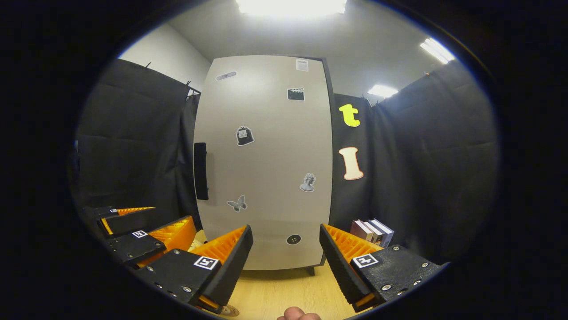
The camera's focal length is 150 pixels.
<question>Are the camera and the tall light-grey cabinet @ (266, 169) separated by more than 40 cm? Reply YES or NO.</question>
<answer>NO</answer>
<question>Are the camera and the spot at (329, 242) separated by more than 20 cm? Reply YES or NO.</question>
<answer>NO</answer>
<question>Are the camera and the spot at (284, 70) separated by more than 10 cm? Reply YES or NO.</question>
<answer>YES</answer>
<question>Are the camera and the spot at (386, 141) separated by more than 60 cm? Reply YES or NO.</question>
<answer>YES</answer>
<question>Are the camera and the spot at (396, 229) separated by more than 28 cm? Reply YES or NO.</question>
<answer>YES</answer>
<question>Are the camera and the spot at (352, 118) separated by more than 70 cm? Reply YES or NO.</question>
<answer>YES</answer>
